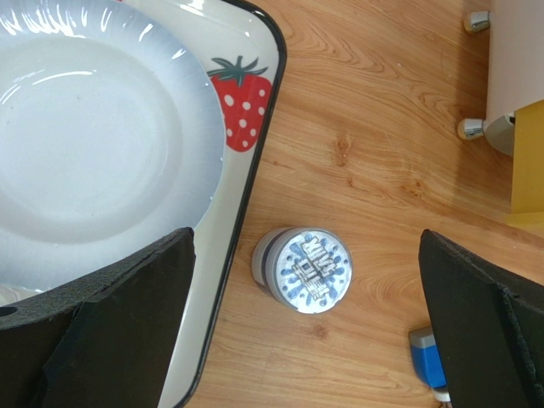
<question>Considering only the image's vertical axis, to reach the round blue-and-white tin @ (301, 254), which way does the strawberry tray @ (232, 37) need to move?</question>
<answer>down</answer>
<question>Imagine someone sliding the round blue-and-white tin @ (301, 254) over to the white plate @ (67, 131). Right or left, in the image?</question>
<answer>left</answer>
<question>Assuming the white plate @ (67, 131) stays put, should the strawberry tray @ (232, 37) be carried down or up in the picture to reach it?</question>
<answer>down</answer>
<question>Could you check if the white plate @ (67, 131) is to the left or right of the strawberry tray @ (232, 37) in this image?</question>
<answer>left</answer>
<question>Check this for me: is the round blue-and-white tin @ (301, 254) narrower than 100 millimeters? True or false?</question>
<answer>True.</answer>
